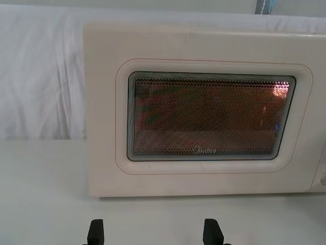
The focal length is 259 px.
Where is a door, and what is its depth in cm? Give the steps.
Location: (208, 122)
Edge pixels: (212, 31), (215, 193)
Size in pixels = sqrt((215 - 212)^2 + (193 - 31)^2) = 162 px
Real size ≈ 23.0 cm
Distance from the camera = focal length * real size / size in pixels = 259 * 23.0 / 162 = 36.8 cm
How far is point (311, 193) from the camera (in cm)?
42.3
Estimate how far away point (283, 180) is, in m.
0.40
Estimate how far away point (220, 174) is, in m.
0.38
